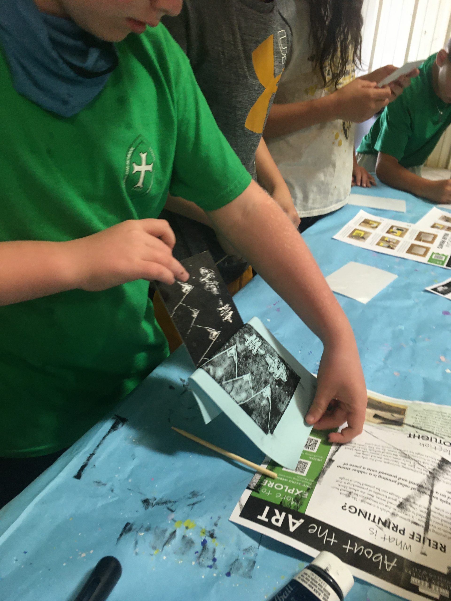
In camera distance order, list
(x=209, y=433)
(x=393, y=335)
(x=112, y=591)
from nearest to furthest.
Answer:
(x=112, y=591), (x=209, y=433), (x=393, y=335)

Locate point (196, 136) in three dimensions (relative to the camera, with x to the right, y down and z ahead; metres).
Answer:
(-0.04, -0.22, 0.52)

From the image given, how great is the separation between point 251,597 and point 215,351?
0.83ft

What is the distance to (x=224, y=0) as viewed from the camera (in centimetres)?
62

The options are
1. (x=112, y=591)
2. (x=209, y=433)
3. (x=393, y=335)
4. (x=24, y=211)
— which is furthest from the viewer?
(x=393, y=335)

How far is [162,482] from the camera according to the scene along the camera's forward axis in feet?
1.48

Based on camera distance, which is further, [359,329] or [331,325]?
[359,329]

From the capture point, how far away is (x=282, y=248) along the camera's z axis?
0.57m

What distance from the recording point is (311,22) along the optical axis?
0.87 meters

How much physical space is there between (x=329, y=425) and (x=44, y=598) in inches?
14.1

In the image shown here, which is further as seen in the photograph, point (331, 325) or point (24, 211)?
point (331, 325)

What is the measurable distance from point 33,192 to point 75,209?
0.15 feet

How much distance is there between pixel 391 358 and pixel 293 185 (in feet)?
2.04

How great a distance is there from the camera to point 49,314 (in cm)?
50

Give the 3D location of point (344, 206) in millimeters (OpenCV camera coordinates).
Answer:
(368, -290, 1219)

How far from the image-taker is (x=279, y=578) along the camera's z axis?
1.23 feet

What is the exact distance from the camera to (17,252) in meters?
0.37

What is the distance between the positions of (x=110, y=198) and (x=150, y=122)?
0.35 ft

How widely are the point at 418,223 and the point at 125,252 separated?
993 millimetres

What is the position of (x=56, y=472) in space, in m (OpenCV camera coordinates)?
(-0.20, 0.20, 0.46)

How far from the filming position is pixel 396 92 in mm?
1066

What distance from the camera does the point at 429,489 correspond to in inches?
17.2

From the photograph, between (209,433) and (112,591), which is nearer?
(112,591)
